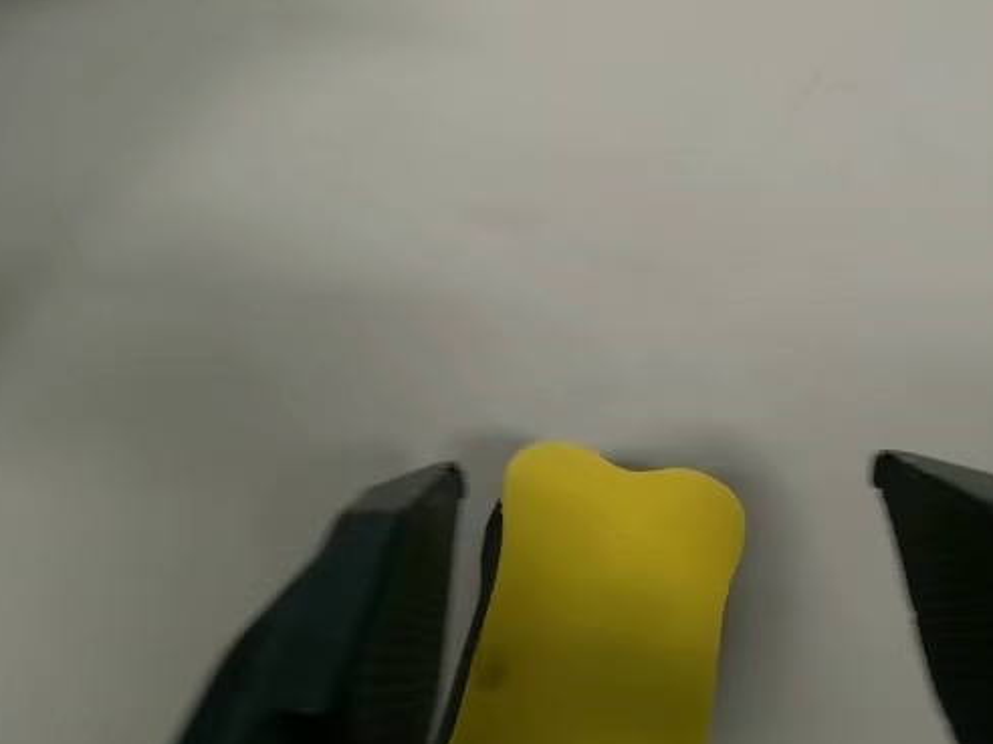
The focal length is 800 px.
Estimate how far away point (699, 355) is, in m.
0.15
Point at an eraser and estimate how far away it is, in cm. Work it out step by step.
Location: (600, 678)
Edge pixels: (471, 667), (711, 714)
Apparent size = √((711 − 471)² + (714 − 667)²) = 245 px
Actual size ≈ 3.4 cm
Distance from the camera = focal length × actual size ÷ apparent size = 800 × 3.4 ÷ 245 = 11.1 cm
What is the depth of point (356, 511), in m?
0.08
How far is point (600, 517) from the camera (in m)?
0.12
